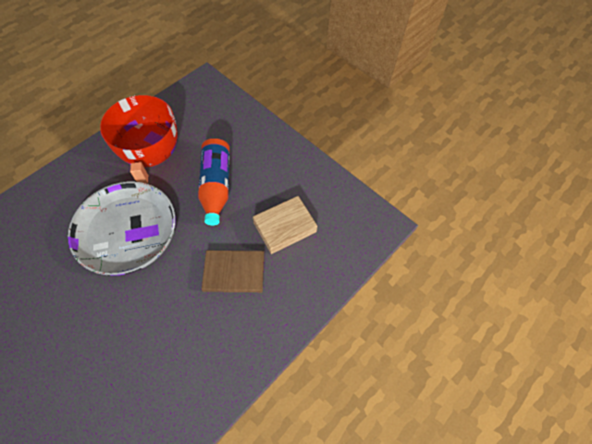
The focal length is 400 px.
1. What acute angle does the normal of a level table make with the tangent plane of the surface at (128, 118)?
approximately 12°
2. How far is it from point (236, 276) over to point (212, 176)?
approximately 22.3 cm
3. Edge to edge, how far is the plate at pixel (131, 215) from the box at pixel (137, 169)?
approximately 0.9 cm
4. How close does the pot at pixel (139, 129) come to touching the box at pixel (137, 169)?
approximately 1.2 cm
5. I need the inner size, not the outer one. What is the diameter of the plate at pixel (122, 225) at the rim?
approximately 21.3 cm
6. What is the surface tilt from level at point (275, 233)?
approximately 0°
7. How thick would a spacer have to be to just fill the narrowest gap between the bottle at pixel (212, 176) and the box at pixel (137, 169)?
approximately 12.5 cm
